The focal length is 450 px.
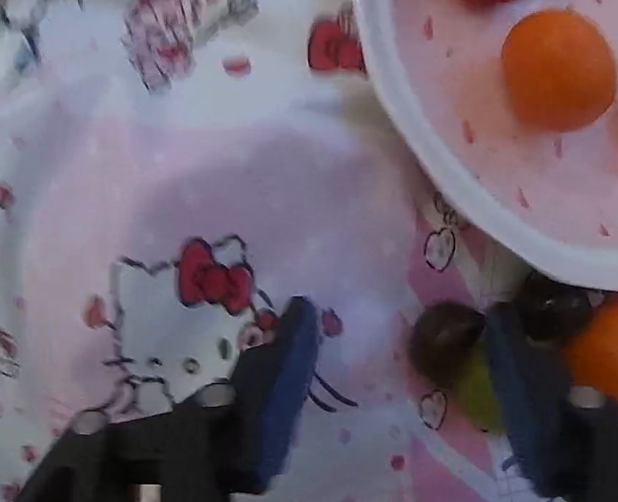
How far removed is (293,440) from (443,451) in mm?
48

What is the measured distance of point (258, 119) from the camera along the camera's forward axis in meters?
0.123

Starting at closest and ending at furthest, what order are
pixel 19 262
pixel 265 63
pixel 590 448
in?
pixel 590 448 → pixel 19 262 → pixel 265 63

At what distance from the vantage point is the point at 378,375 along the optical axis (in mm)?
132

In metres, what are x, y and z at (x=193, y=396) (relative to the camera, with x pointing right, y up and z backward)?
(-0.024, -0.029, -0.084)

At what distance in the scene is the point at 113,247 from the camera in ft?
0.378

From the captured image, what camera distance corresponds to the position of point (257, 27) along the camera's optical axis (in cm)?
13.2

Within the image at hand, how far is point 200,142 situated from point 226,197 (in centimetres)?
1.7

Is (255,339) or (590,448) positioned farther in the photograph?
(255,339)

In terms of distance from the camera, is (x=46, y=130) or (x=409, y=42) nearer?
(x=46, y=130)

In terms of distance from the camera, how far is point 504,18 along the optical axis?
0.148 metres

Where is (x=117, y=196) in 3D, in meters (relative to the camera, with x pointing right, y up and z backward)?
(-0.054, 0.013, -0.115)

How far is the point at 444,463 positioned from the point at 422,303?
5.4 cm

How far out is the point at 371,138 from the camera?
128mm

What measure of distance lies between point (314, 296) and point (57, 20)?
0.431ft

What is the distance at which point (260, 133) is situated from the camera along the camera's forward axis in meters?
0.122

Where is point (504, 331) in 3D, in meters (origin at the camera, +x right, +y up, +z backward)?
(0.044, -0.019, -0.095)

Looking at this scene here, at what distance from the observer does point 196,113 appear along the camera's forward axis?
0.123 m

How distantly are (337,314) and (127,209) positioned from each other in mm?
67

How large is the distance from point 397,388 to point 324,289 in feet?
0.126

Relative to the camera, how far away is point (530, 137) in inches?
5.80

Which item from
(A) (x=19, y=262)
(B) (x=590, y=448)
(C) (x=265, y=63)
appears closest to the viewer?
(B) (x=590, y=448)

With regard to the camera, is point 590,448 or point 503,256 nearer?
point 590,448
